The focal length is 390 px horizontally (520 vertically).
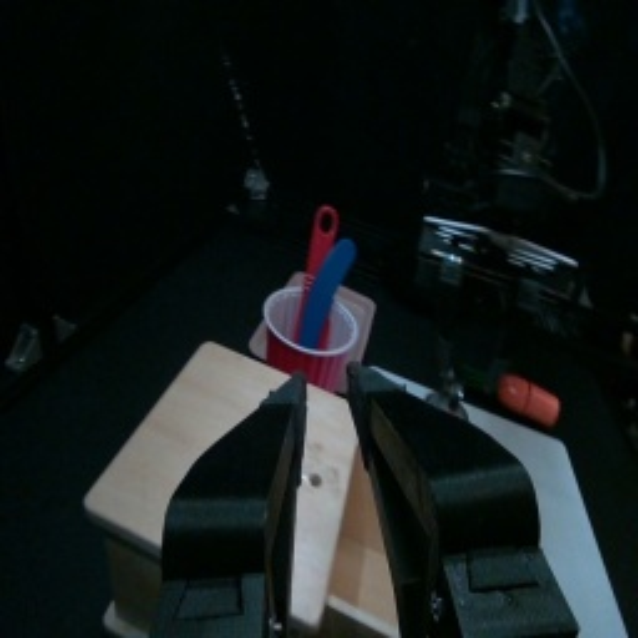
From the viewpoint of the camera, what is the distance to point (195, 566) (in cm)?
6.3

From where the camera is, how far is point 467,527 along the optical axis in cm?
6.3
